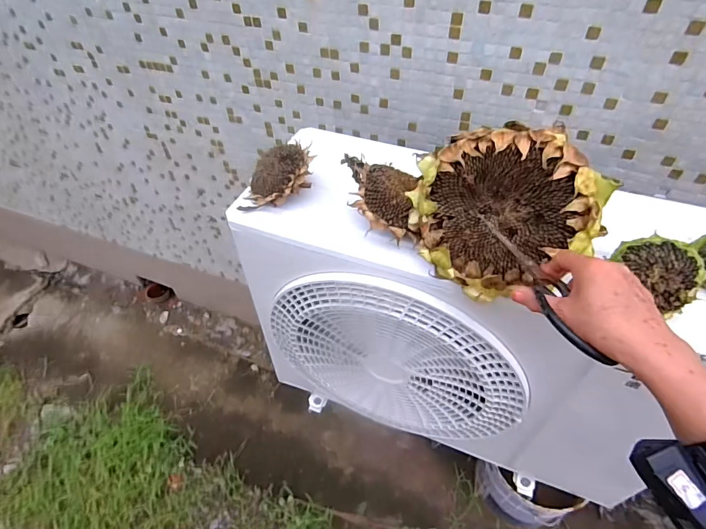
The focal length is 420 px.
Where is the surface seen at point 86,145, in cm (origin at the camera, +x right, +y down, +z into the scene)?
(-86.1, -38.6, 134.5)

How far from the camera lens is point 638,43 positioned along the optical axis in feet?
2.090

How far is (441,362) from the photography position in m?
0.693

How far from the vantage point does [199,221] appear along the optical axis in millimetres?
1436

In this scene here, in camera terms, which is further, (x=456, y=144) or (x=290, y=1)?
(x=290, y=1)

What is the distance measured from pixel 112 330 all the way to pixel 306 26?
1599 millimetres

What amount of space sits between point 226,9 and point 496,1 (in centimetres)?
53.2

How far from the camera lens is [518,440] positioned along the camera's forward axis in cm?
89.5

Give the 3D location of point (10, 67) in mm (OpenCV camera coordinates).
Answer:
(-986, -569, 1197)

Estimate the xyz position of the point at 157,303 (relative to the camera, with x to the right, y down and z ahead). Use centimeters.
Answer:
(-89.1, 17.7, 189.7)

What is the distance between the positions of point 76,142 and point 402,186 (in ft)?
4.147

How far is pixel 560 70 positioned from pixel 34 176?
1.825m

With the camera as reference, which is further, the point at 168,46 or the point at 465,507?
the point at 465,507

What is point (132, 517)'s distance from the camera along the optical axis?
133.2cm

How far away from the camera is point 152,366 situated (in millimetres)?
1695

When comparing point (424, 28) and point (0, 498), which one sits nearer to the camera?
point (424, 28)

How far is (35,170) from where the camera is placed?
156.6cm

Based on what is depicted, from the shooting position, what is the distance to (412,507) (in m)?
1.369

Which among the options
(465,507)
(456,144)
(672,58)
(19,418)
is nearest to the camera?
(456,144)

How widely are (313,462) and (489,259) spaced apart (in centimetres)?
119.0

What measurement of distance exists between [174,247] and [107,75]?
673 mm

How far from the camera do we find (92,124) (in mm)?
1254

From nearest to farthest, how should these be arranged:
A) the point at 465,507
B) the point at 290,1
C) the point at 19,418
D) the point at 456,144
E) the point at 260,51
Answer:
the point at 456,144
the point at 290,1
the point at 260,51
the point at 465,507
the point at 19,418
